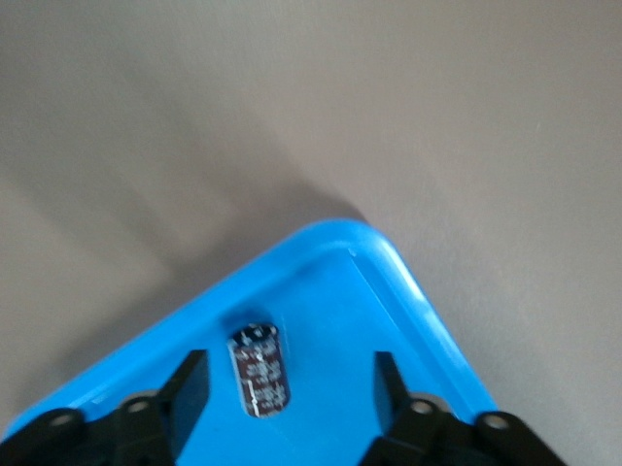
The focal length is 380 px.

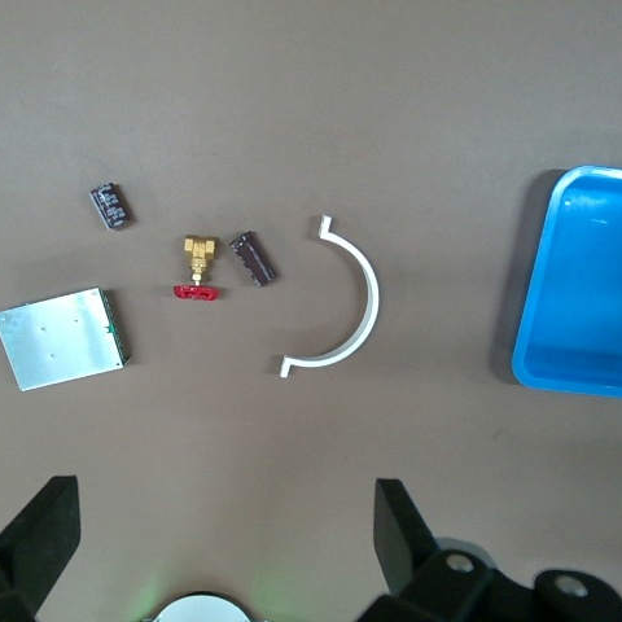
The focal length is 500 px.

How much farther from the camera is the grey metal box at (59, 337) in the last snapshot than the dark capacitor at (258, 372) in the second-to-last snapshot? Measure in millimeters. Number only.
374

